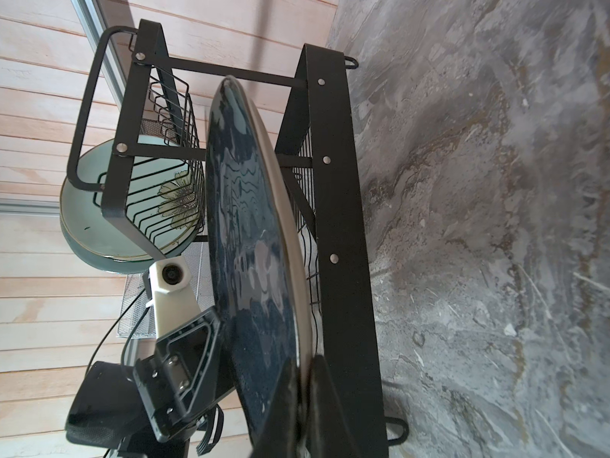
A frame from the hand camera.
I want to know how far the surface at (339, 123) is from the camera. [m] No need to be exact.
0.28 meters
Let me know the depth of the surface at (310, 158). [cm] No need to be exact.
26 centimeters
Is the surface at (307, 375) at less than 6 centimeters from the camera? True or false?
false
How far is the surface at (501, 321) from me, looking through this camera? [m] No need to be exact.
0.14 meters
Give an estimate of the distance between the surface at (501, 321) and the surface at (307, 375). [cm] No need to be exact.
12 centimeters
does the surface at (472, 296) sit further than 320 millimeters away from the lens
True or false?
false
